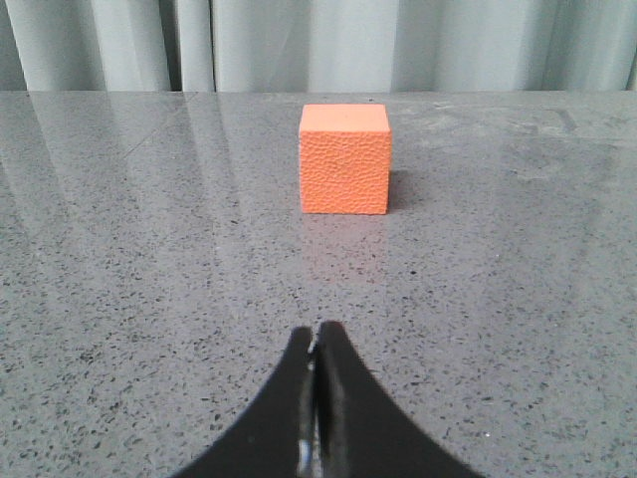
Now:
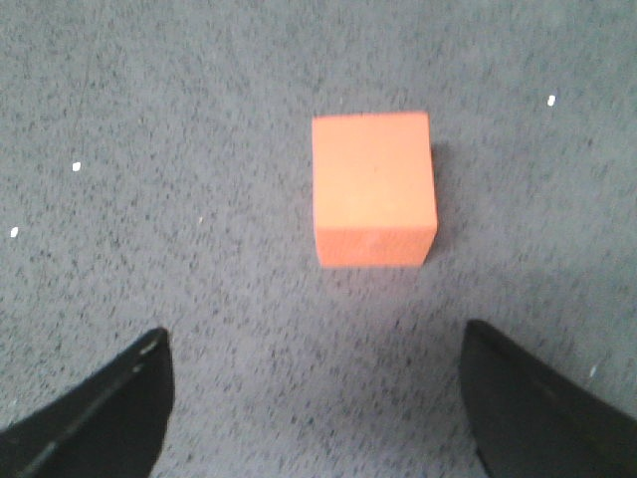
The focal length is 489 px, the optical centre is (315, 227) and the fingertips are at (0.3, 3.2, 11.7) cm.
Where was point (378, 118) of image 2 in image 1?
[350, 105]
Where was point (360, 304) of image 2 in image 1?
[333, 229]
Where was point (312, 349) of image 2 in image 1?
[287, 248]
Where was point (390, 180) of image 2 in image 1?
[357, 119]
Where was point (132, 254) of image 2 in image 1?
[146, 204]
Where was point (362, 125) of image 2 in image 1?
[338, 107]
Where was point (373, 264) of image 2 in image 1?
[345, 211]
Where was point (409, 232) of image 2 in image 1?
[370, 137]
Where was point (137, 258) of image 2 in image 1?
[148, 206]
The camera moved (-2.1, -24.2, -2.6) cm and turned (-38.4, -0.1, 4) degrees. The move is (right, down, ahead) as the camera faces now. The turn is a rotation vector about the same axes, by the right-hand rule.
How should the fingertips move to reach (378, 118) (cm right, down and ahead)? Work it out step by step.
In image 1: (350, 105)
Lens distortion: small
Without the rotation = (350, 105) rotated by (38.4, 0.1, -4) degrees = (342, -412)
Disparity in y = -412 - 118 = -530 px
Pixels from centre = -412 - 227 = -639 px
Depth = (focal length * move down - pixels from centre * move ahead) / disparity = (489 * (-24.2) - (-639) * (-2.6)) / (-530) = (-11833.8 - 1661.4) / (-530) = -13495.2 / (-530) = 25.5 cm
Right of the camera = (x - centre x) * depth / focal length = (378 - 315) * 25.5 / 489 = 3.3 cm
Down from the camera = (y - centre y) * depth / focal length = (118 - 227) * 25.5 / 489 = -5.7 cm
From the fingertips = (right, down, depth) - fingertips = (3.3, -5.7, 25.5) - (0.3, 3.2, 11.7) = (3.0, -8.9, 13.8) cm
Would closing now pinch that exact spot? no
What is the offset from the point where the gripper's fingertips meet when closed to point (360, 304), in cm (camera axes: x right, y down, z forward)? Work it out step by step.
In image 1: (333, 229)
Lens distortion: small
Without the rotation = (333, 229) rotated by (38.4, 0.1, -4) degrees = (325, -159)
Disparity in y = -159 - 304 = -463 px
Pixels from centre = -159 - 227 = -386 px
Depth = (focal length * move down - pixels from centre * move ahead) / disparity = (489 * (-24.2) - (-386) * (-2.6)) / (-463) = (-11833.8 - 1003.6) / (-463) = -12837.4 / (-463) = 27.7 cm
Right of the camera = (x - centre x) * depth / focal length = (360 - 315) * 27.7 / 489 = 2.5 cm
Down from the camera = (y - centre y) * depth / focal length = (304 - 227) * 27.7 / 489 = 4.4 cm
From the fingertips = (right, down, depth) - fingertips = (2.5, 4.4, 27.7) - (0.3, 3.2, 11.7) = (2.2, 1.2, 16.0) cm
Would closing now pinch that exact spot? no
